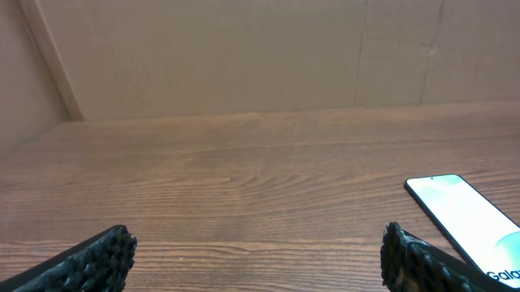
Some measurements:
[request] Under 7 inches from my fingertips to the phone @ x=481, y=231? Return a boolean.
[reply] False
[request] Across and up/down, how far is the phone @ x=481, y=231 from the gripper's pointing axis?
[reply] 9.3 inches right and 5.2 inches down
